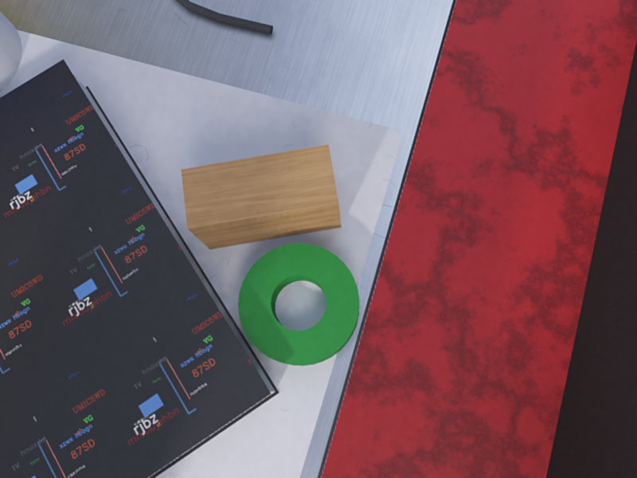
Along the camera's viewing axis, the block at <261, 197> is 13.0 inches out.
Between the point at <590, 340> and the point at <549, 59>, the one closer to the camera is the point at <590, 340>.
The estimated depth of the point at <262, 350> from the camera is 13.5 inches.
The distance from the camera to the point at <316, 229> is 14.7 inches.
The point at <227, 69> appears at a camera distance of 16.1 inches.
